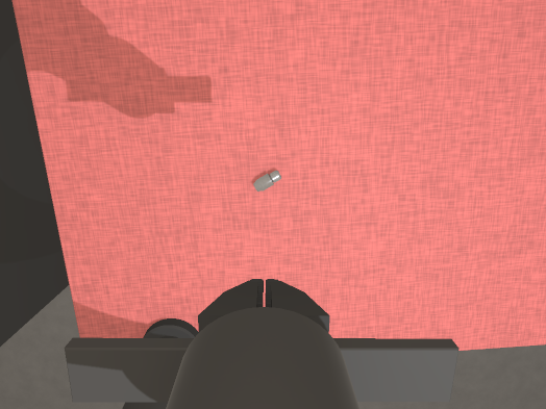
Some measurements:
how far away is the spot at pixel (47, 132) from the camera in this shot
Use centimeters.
44.9 cm
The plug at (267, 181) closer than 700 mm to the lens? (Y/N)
Y
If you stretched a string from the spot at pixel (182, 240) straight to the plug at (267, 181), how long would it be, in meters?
0.151 m
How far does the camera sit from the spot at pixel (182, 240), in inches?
19.5 in
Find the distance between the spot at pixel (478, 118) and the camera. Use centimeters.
46.9 cm
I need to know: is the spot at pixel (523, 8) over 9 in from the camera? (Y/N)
Y
